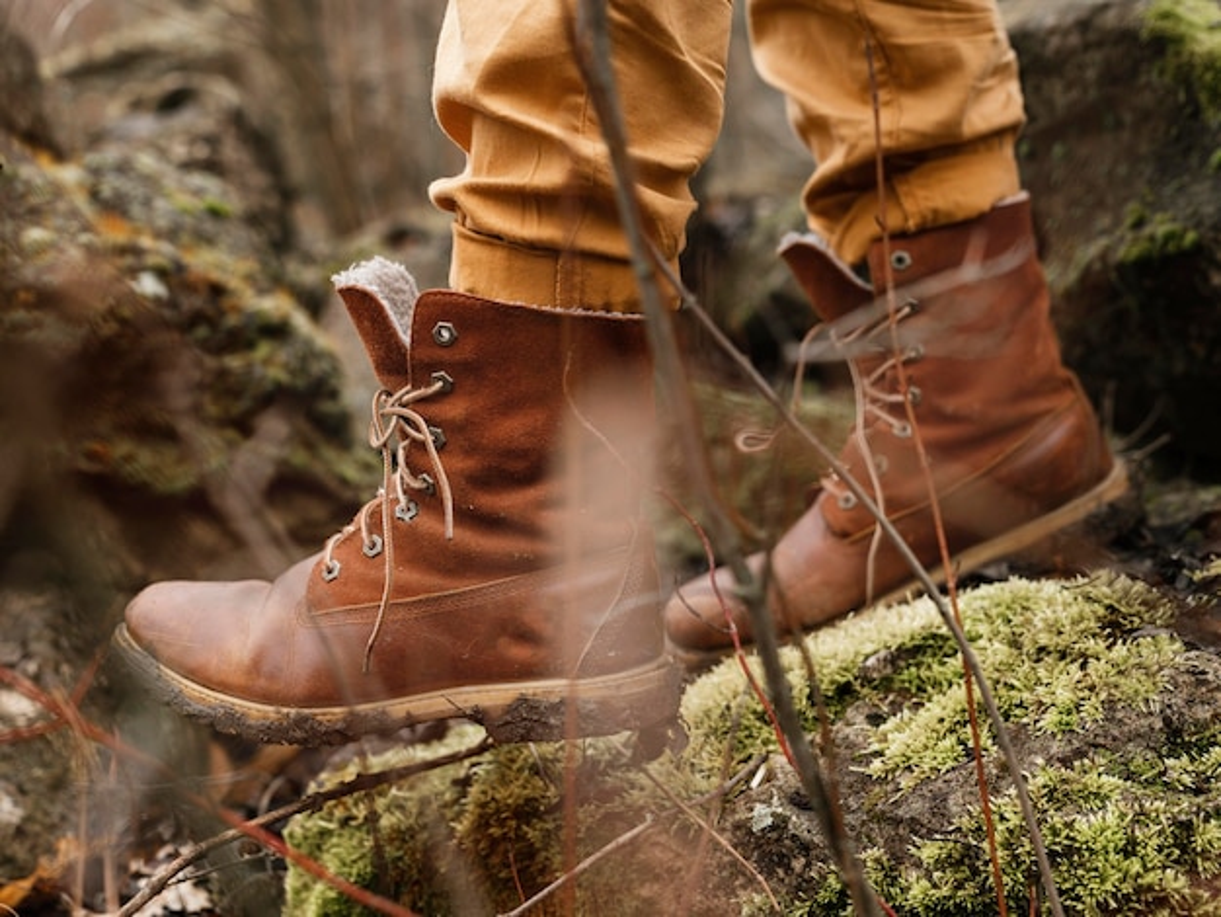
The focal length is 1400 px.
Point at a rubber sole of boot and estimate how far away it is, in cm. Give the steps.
Pixel: (455, 703)
Edges: (143, 683), (677, 707)
Size in pixels = sqrt((677 - 143)**2 + (707 - 683)**2) = 535 px
Actual size ~ 27.9 cm
Distance = focal length * actual size / size in pixels = 1400 * 27.9 / 535 = 73.0 cm
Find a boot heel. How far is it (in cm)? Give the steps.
Pixel: (590, 709)
Edges: (472, 718), (679, 695)
Size in pixels = sqrt((679 - 472)**2 + (718 - 695)**2) = 208 px
Actual size ~ 10.7 cm
Distance = focal length * actual size / size in pixels = 1400 * 10.7 / 208 = 72.0 cm
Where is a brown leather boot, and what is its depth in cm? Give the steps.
Pixel: (451, 545)
Edges: (236, 732), (646, 369)
Size in pixels = sqrt((646 - 236)**2 + (732 - 369)**2) = 548 px
Actual size ~ 28.7 cm
Distance = focal length * actual size / size in pixels = 1400 * 28.7 / 548 = 73.3 cm
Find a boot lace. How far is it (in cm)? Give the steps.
Pixel: (394, 482)
Edges: (367, 670), (433, 373)
Size in pixels = sqrt((433 - 367)**2 + (670 - 373)**2) = 304 px
Actual size ~ 16.0 cm
Distance = focal length * actual size / size in pixels = 1400 * 16.0 / 304 = 73.7 cm
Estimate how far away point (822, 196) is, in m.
0.91
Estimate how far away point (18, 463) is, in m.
0.98
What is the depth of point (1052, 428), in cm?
89.0
